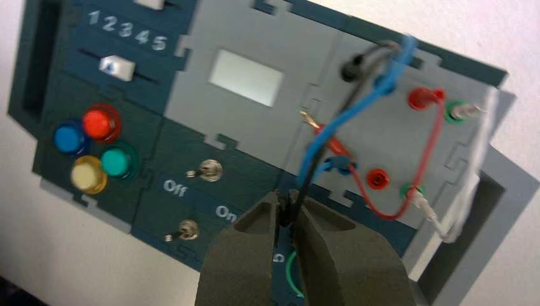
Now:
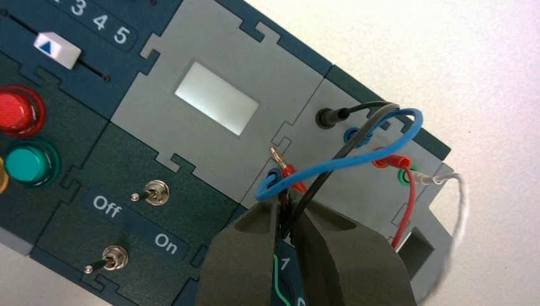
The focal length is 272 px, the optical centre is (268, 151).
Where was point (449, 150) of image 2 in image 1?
[503, 74]
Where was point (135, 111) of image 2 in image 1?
[182, 103]
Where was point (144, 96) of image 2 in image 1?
[186, 89]
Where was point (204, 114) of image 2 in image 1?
[237, 93]
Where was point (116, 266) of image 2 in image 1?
[190, 236]
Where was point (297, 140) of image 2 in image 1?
[325, 99]
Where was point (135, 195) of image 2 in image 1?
[190, 172]
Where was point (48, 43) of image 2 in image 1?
[110, 64]
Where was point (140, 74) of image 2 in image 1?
[179, 72]
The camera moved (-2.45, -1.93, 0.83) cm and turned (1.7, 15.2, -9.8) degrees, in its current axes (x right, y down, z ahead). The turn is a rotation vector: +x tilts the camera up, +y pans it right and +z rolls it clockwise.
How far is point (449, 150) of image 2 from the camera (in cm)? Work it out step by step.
Match in image 1: (503, 74)
Lens distortion: small
Corrected for the turn = (503, 74) rotated by (-1.7, -15.2, 9.8) degrees = (405, 123)
Shift in x = 405 - 449 = -44 px
Pixels from centre = 405 - 268 = 137 px
Depth = (focal length * move right - pixels from centre * move ahead) / shift = (272 * (-2.45) - 137 * 0.83) / (-44) = (-666.4 - 113.71) / (-44) = -780.11 / (-44) = 17.7 cm
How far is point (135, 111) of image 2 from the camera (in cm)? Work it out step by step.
Match in image 1: (182, 103)
Lens distortion: small
Corrected for the turn = (182, 103) rotated by (-1.7, -15.2, 9.8) degrees = (105, 83)
Shift in x = 105 - 135 = -30 px
Pixels from centre = 105 - 268 = -163 px
Depth = (focal length * move right - pixels from centre * move ahead) / shift = (272 * (-2.45) - (-163) * 0.83) / (-30) = (-666.4 - (-135.29)) / (-30) = -531.11 / (-30) = 17.7 cm
